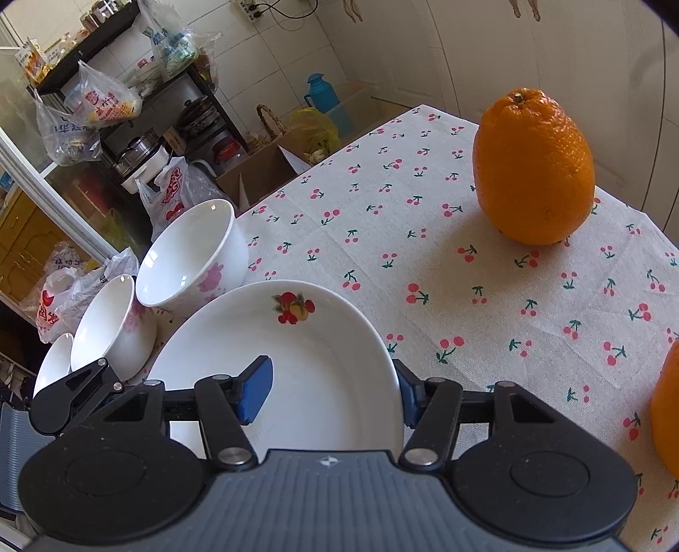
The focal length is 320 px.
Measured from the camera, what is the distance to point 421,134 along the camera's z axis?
28.0 centimetres

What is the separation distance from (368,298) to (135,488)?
6.89 inches

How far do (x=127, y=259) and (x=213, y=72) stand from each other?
0.84 metres

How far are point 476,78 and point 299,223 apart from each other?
94.5 cm

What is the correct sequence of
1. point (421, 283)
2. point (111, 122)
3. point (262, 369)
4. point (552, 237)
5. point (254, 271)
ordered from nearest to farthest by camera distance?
point (262, 369), point (552, 237), point (421, 283), point (254, 271), point (111, 122)

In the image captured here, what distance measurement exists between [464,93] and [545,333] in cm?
109.0

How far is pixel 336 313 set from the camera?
157 millimetres

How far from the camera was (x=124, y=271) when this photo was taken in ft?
2.45

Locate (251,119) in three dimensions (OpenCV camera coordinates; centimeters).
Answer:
(-41.4, -91.4, 147.0)

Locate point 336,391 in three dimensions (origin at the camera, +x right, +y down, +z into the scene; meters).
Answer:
(0.003, 0.047, 0.144)

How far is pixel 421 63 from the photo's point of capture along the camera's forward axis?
93.5 cm

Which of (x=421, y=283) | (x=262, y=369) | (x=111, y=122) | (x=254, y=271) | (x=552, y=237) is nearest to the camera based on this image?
(x=262, y=369)

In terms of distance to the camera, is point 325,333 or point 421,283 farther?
point 421,283

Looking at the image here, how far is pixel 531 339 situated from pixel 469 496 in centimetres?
13.1

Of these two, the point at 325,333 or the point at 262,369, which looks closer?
the point at 262,369

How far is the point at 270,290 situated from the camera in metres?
0.18

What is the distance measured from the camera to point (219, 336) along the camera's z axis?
7.31 inches

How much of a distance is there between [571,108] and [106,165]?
1771 mm

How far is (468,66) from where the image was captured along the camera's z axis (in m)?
0.76

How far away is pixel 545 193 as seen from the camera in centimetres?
12.9

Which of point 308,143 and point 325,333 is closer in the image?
point 325,333

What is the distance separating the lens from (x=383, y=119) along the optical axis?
145.4 cm

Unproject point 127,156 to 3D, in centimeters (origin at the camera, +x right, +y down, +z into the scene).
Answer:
(-83.6, -56.1, 102.8)
